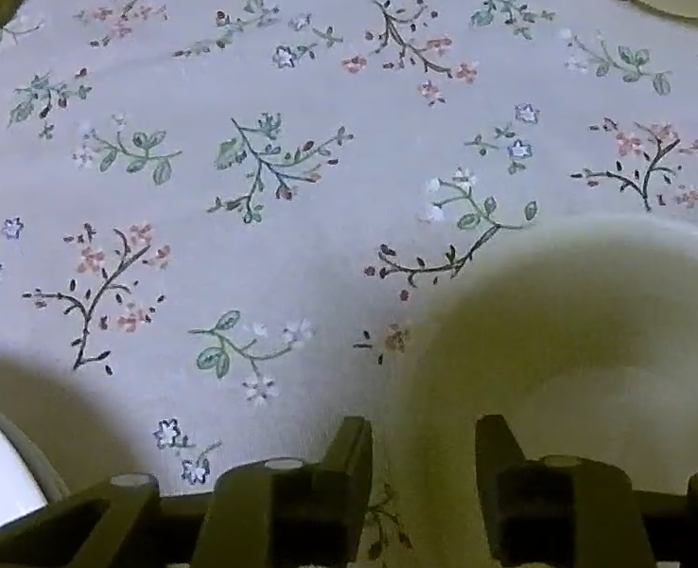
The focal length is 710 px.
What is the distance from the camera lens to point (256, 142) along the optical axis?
0.260m

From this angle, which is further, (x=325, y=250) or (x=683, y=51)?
(x=683, y=51)

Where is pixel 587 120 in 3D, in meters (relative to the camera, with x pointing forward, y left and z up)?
(0.255, -0.091, 0.063)

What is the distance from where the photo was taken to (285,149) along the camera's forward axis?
0.258 metres

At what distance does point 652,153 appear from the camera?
244mm

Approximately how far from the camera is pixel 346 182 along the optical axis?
0.816ft

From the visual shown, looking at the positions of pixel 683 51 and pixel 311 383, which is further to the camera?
pixel 683 51

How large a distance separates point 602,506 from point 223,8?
278mm

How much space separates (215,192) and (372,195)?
57 mm

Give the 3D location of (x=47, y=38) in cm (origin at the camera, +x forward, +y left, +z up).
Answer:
(29.8, 14.5, 11.4)

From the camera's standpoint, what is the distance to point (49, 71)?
28.7 centimetres

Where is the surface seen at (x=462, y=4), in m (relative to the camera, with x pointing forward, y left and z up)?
(0.290, -0.048, 0.123)

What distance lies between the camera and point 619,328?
0.184m

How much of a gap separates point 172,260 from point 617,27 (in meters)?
0.211

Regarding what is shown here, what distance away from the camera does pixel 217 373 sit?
0.716 ft

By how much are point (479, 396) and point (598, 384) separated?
0.128 ft

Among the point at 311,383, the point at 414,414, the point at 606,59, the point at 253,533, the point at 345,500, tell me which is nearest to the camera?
the point at 253,533

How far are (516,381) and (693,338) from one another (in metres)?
0.051

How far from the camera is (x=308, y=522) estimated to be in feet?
0.323

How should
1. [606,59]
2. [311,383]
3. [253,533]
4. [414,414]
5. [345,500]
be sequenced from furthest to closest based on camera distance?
[606,59] → [311,383] → [414,414] → [345,500] → [253,533]

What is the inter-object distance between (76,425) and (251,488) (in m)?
0.139

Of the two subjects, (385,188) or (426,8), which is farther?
(426,8)

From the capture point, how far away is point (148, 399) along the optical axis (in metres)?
0.215
